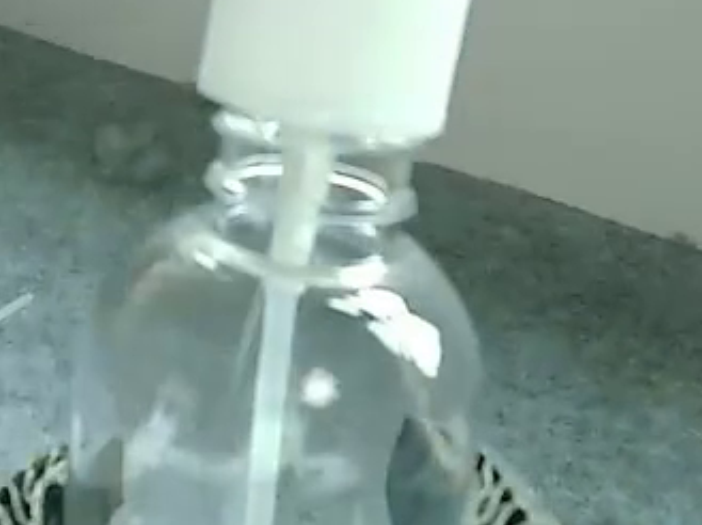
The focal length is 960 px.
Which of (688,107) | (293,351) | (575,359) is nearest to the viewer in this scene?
(293,351)

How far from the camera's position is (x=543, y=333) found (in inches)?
14.92

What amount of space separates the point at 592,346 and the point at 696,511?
0.251 ft

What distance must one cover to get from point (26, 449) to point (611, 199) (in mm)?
282

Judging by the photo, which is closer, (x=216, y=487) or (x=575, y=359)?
(x=216, y=487)

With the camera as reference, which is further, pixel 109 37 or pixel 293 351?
pixel 109 37

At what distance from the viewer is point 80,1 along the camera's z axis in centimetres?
50.0

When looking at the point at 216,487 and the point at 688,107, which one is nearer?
the point at 216,487

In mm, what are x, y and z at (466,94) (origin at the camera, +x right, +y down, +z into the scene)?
(52, -77, 449)

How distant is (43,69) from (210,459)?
439 mm

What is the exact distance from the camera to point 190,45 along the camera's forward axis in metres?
0.487

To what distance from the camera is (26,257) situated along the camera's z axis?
0.367m

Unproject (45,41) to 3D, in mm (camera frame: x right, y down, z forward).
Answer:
(-168, -122, 519)

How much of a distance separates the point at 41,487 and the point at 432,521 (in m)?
0.043

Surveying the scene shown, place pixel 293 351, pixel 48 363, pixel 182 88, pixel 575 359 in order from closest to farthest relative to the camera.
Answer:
1. pixel 293 351
2. pixel 48 363
3. pixel 575 359
4. pixel 182 88

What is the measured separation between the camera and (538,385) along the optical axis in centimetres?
35.6

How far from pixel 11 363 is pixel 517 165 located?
0.250 metres

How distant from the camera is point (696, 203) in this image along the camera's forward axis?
0.436m

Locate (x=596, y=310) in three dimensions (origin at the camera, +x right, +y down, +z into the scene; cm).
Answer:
(9.7, 1.9, 39.7)

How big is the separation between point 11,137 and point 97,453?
364 mm

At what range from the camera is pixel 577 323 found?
1.275 ft

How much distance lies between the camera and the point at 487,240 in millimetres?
425

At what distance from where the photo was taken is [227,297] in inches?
3.66
